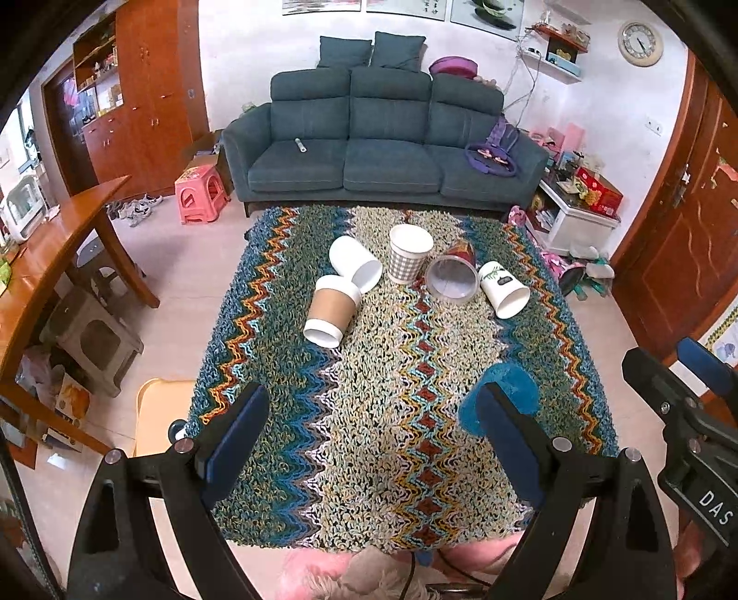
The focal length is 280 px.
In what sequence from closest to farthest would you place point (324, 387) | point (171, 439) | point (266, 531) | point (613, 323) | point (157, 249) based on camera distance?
point (266, 531)
point (324, 387)
point (171, 439)
point (613, 323)
point (157, 249)

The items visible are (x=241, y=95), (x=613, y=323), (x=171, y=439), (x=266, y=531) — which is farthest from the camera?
(x=241, y=95)

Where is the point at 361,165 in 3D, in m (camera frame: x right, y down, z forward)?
(-0.050, -0.818, 1.485)

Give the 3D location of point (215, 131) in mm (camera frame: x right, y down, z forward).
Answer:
(-1334, -1531, 1830)

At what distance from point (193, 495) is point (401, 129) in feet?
7.112

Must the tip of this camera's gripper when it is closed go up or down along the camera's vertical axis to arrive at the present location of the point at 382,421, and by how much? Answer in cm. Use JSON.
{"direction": "down", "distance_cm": 10.5}

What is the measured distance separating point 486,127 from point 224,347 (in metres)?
2.192

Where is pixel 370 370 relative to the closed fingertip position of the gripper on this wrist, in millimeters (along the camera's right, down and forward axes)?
(0, 49, 248)

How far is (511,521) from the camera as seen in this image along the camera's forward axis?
0.805 feet

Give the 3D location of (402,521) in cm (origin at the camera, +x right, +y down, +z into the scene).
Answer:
(3.7, 24.1, 25.5)

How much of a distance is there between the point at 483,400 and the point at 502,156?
2.036 m

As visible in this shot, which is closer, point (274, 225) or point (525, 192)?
point (274, 225)

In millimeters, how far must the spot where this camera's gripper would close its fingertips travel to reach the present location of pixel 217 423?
72

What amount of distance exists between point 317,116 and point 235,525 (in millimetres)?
2145

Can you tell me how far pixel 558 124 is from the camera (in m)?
1.749

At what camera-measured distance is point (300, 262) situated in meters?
0.505

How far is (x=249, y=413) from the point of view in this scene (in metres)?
0.090

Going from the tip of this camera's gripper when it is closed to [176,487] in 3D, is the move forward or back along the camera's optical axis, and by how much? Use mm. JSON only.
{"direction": "back", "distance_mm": 81}

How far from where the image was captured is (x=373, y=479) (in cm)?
28.7

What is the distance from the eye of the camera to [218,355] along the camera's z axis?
0.371 metres

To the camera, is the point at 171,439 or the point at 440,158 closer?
the point at 171,439

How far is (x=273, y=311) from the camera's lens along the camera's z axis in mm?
430

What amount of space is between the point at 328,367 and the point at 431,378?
5.56 inches

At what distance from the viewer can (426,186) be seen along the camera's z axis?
1.503 m

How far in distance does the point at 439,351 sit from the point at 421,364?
3.8 cm

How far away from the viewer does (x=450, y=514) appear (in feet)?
0.844

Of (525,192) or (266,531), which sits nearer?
(266,531)
